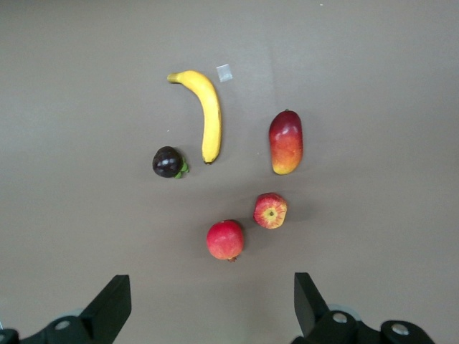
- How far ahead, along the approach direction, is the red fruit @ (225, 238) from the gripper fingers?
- About 37.7 cm, forward only.
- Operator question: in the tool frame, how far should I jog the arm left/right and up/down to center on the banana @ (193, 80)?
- Move the gripper 6.2 cm left and 20.8 cm up.
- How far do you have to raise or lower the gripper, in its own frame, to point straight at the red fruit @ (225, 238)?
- It's 9.6 cm down in the gripper's frame.
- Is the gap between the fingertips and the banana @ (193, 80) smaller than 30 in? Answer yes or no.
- yes
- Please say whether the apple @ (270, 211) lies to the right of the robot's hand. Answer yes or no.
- yes
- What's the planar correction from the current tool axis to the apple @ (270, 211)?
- To center the apple @ (270, 211) on the tool axis, the gripper moves 8.3 cm right and 4.0 cm down.
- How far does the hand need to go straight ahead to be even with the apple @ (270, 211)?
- The apple @ (270, 211) is 36.5 cm ahead.
